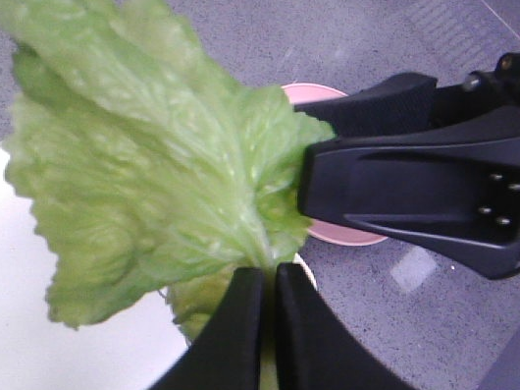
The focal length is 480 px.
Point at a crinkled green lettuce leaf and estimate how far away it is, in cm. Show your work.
Location: (157, 166)
Edge pixels: (137, 300), (166, 5)
Apparent span = √((166 − 137)² + (300 − 5)²) = 296 px
Actual span ≈ 7.4 cm
Distance from the camera = focal length × actual span ÷ apparent span = 480 × 7.4 ÷ 296 = 12.0 cm
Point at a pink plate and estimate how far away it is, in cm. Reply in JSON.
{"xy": [299, 92], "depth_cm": 54.3}
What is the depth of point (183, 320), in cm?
12.0
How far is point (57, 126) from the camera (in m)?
0.116
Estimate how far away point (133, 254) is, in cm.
11.9
